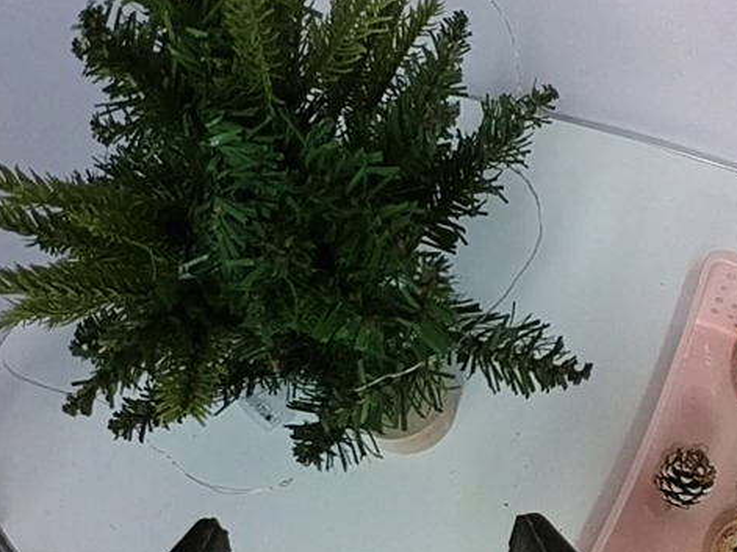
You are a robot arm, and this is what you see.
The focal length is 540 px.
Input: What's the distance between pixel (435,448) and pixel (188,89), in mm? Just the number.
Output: 333
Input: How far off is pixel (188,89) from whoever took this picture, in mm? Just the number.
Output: 148
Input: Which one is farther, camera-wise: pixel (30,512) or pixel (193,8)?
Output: pixel (30,512)
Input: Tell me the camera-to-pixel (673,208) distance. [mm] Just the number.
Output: 453
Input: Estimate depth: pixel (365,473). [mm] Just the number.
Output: 404
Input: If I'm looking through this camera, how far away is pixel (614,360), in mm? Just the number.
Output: 397
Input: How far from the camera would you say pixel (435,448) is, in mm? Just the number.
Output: 401
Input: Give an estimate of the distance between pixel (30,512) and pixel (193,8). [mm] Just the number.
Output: 556
